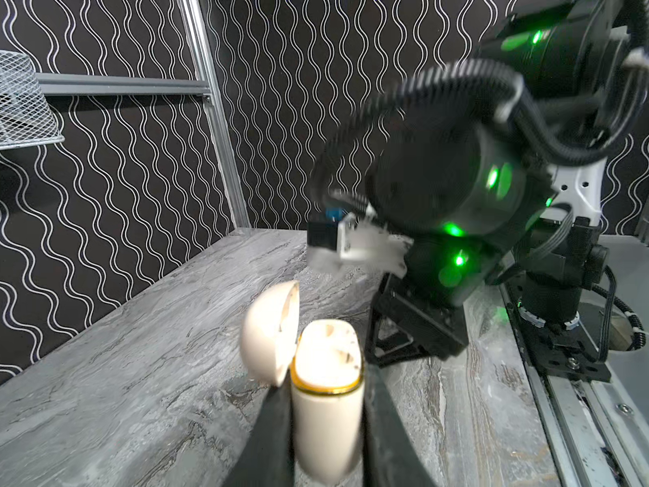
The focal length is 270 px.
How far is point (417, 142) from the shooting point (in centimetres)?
13.8

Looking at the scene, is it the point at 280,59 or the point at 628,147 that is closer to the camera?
the point at 628,147

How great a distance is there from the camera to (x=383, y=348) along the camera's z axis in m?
0.270

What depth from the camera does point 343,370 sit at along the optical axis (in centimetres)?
7.8

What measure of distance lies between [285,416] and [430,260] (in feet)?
0.509

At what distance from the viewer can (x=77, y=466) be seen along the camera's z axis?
31.4 centimetres

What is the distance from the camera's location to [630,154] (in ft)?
1.613

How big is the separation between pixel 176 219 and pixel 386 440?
78.5cm

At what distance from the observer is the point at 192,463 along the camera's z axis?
29.9 centimetres

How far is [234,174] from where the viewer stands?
0.871 meters

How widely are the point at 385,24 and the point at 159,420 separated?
73.9cm

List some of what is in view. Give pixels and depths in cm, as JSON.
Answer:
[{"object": "cream charging case", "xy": [326, 415], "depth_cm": 7.4}]

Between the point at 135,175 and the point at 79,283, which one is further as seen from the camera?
the point at 135,175

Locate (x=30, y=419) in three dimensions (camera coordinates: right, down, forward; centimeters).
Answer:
(-37.3, 20.9, 37.2)

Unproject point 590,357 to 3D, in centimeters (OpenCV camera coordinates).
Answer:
(32.0, 12.7, 32.5)

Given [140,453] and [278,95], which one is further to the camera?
[278,95]

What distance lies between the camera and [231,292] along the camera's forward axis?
56.6cm

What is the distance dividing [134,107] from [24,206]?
0.926ft
